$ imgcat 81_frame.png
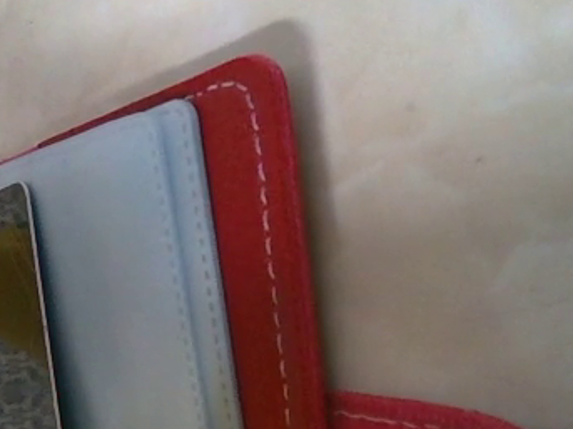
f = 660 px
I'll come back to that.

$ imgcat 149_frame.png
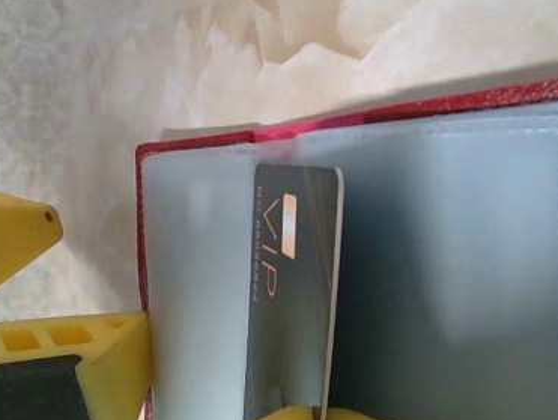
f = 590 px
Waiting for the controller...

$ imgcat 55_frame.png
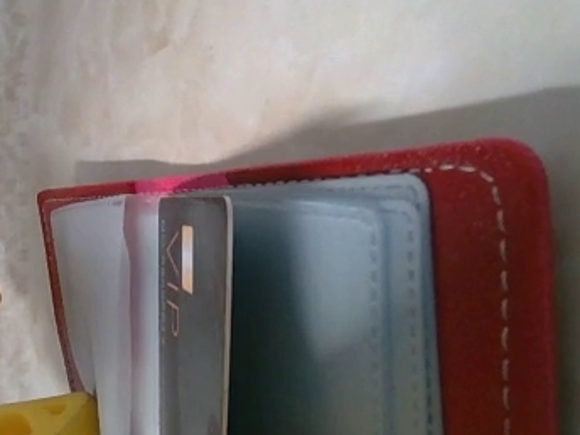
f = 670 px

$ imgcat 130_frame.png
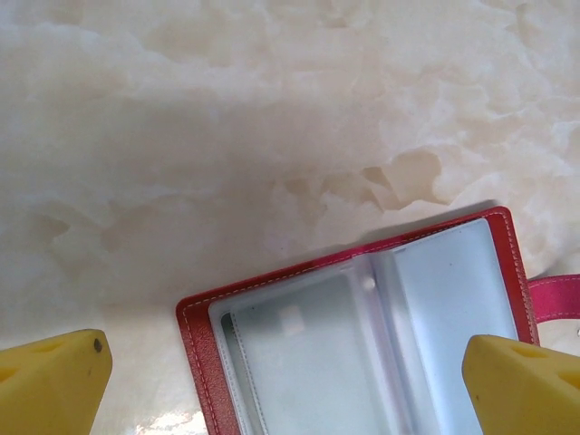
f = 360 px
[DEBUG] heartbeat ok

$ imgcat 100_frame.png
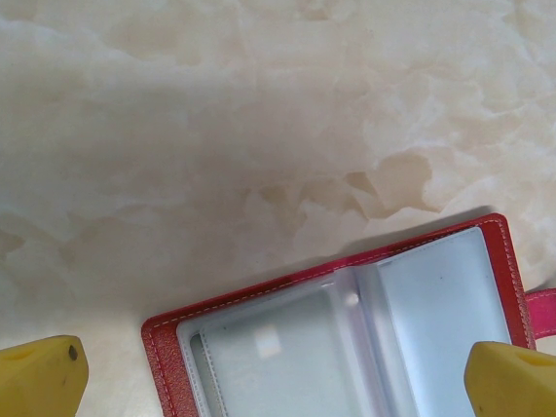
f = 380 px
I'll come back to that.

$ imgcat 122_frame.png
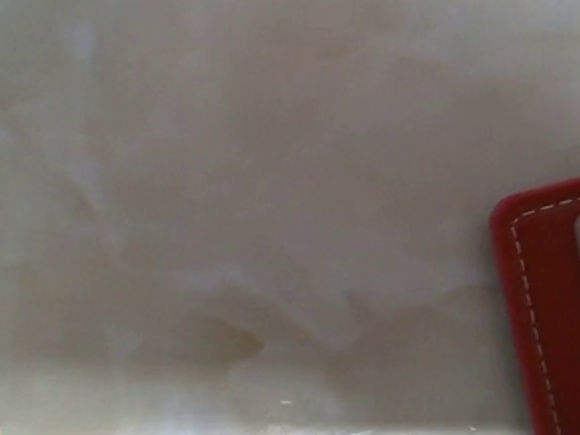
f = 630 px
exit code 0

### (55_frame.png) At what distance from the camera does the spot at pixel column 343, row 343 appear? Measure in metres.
The spot at pixel column 343, row 343 sits about 0.087 m away.

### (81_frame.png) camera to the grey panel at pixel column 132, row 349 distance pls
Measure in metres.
It's roughly 0.098 m from the lens.

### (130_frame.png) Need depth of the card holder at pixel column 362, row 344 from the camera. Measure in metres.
Somewhere near 0.156 m.

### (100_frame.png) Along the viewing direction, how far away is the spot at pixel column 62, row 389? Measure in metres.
I'd estimate 0.084 m.

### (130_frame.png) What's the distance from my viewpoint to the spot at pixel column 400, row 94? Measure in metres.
0.164 m from the camera.

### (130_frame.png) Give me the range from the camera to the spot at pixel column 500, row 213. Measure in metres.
It's roughly 0.171 m from the lens.

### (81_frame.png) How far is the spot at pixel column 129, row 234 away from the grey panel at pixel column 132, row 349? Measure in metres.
Approximately 0.018 m.

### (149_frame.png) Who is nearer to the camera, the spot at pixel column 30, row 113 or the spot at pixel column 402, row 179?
The spot at pixel column 402, row 179 is nearer.

